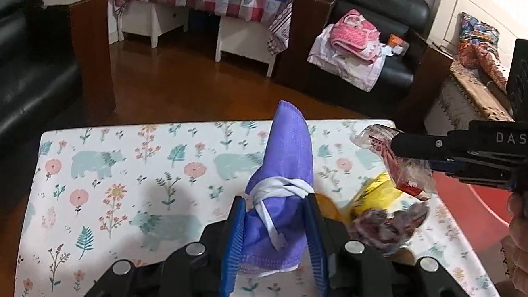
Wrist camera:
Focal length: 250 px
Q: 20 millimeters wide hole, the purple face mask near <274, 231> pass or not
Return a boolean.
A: False
